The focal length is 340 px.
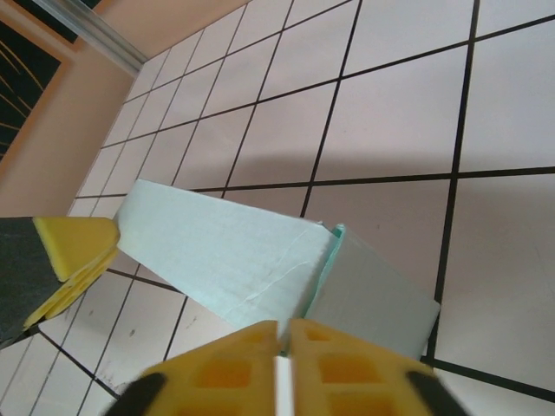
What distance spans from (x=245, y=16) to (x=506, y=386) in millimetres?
487

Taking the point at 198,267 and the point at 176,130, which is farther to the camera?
the point at 176,130

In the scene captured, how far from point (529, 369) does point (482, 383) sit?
1.9cm

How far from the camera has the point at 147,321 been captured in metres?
0.313

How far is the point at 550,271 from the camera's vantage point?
14.8 cm

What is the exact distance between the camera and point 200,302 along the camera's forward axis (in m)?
0.124

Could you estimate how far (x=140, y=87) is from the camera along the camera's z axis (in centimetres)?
63.1

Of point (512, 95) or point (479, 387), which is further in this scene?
point (512, 95)

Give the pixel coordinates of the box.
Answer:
(218, 251)

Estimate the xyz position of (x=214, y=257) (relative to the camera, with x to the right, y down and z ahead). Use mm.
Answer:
(-24, 18, 130)

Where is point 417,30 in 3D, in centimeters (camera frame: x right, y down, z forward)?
(10.6, -13.6, 25.6)

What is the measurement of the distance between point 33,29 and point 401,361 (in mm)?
798

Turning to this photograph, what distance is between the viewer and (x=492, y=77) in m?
0.202

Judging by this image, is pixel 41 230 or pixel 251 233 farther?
pixel 41 230

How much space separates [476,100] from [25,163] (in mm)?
687

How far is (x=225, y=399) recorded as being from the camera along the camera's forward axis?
0.190ft

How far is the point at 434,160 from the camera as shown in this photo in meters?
0.204

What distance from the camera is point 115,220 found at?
7.97 inches
